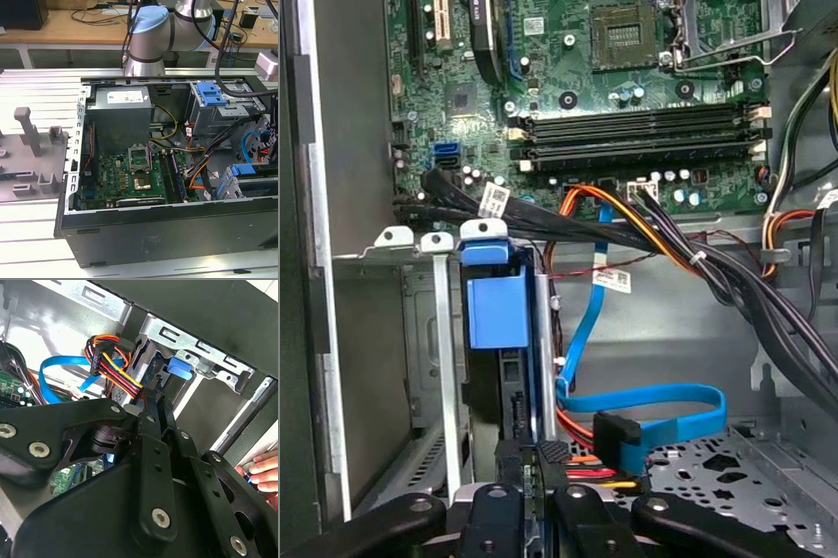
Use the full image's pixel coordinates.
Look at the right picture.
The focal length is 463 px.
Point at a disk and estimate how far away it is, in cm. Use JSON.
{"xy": [500, 311], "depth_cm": 17.3}
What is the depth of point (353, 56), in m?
0.25
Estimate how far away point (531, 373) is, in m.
0.18
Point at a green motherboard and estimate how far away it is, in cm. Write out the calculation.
Position in the image: (595, 70)
Opposite edges: (392, 106), (699, 106)
Apparent size = 699 − 392 = 307 px
Physical size ≈ 20.3 cm
Depth = focal length × physical size / apparent size = 463 × 20.3 / 307 = 30.6 cm
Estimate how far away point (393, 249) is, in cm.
18.5
